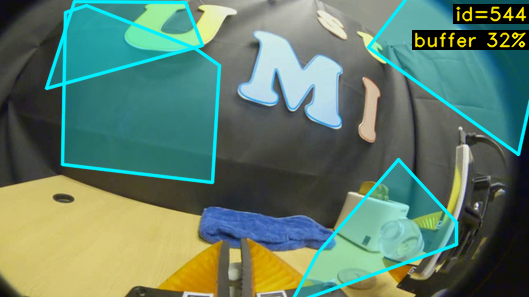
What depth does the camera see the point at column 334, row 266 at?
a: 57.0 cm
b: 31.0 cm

b

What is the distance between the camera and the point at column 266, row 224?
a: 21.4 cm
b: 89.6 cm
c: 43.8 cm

c

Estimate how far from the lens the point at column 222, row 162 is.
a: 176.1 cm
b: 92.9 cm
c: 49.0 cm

c

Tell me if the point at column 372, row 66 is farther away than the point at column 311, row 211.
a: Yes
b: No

a

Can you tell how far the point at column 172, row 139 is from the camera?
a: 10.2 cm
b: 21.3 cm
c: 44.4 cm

c

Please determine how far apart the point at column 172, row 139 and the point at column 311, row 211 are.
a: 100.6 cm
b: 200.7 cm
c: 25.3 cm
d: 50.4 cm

d

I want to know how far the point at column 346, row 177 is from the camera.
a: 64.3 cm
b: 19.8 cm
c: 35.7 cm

a

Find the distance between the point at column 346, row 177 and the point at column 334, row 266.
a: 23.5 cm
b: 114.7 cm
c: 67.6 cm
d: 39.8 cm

d

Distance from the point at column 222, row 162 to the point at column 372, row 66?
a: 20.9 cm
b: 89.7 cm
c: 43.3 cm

b

